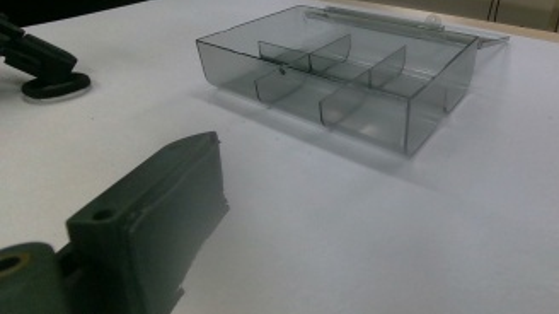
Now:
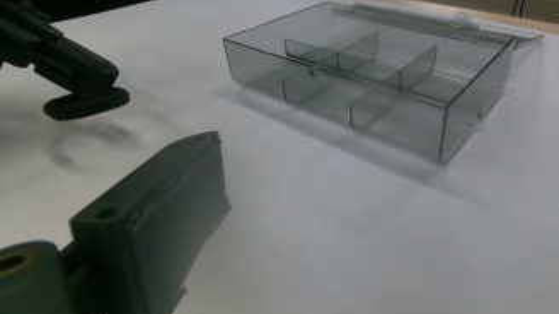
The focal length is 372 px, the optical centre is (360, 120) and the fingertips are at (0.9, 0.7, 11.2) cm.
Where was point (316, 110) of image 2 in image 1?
[288, 108]
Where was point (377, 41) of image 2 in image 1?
[350, 43]
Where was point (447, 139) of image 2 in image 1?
[411, 131]
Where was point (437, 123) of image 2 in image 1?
[401, 117]
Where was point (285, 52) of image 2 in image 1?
[259, 53]
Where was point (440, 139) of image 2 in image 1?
[404, 131]
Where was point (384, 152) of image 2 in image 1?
[354, 147]
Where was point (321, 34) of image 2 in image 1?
[295, 37]
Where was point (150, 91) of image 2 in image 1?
[124, 93]
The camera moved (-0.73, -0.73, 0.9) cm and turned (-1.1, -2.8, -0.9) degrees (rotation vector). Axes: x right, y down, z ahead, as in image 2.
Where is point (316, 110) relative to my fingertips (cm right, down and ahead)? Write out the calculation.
Match in image 1: (288, 108)
Lens distortion: small
With the camera's turn undone = (288, 108) rotated by (1.1, 2.8, 0.9) degrees = (307, 100)
Parallax in y = 100 - 110 = -10 px
Pixels from centre = 100 - 120 = -20 px
Depth = (focal length * move down - pixels from centre * move ahead) / parallax = (372 * (-0.73) - (-20) * 0.9) / (-10) = (-271.56 - (-18)) / (-10) = -253.56 / (-10) = 25.4 cm
Right of the camera = (x - centre x) * depth / focal length = (316 - 360) * 25.4 / 372 = -3.0 cm
Down from the camera = (y - centre y) * depth / focal length = (110 - 120) * 25.4 / 372 = -0.7 cm
Offset = (right, down, depth) - fingertips = (-3.0, -0.7, 25.4) - (0.9, 0.7, 11.2) = (-3.9, -1.4, 14.2) cm
Between the fingers? no
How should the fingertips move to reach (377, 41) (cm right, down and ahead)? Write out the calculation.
Match in image 1: (350, 43)
Lens distortion: small
With the camera's turn undone = (350, 43) rotated by (1.1, 2.8, 0.9) degrees = (369, 36)
Parallax in x = 369 - 377 = -8 px, too small to triangulate
Estimated depth ≈ 33.7 cm
Right of the camera = (x - centre x) * depth / focal length = (377 - 360) * 33.7 / 372 = 1.5 cm
Down from the camera = (y - centre y) * depth / focal length = (41 - 120) * 33.7 / 372 = -7.2 cm
Offset = (right, down, depth) - fingertips = (1.5, -7.2, 33.7) - (0.9, 0.7, 11.2) = (0.6, -7.9, 22.5) cm
Between the fingers? no
